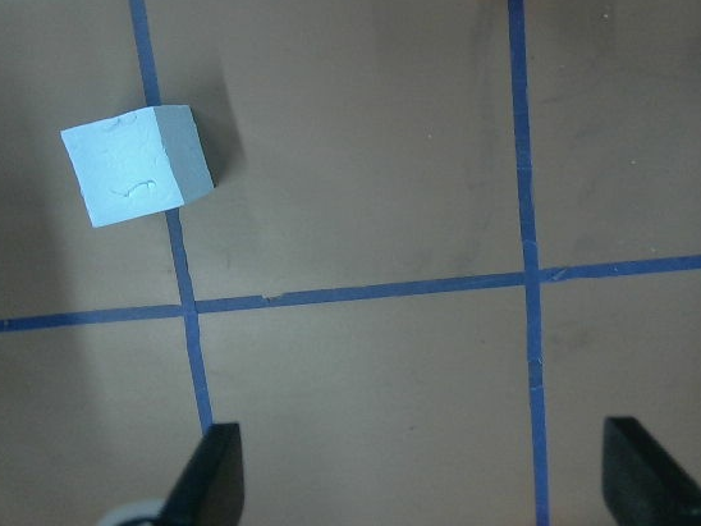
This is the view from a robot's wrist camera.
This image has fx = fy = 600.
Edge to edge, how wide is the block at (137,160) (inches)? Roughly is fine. about 3 inches
